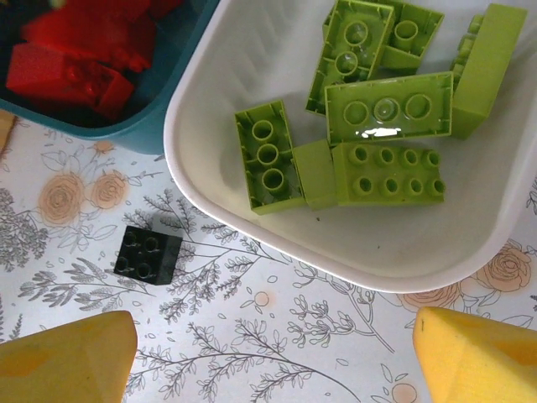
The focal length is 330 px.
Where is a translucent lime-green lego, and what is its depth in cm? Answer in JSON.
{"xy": [375, 175], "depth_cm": 16.8}
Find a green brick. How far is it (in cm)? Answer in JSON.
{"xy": [404, 107], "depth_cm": 17.2}
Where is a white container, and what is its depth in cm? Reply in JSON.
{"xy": [256, 56], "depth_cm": 21.3}
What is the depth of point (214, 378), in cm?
20.0
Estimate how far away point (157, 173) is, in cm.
23.5
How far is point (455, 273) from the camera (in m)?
0.12
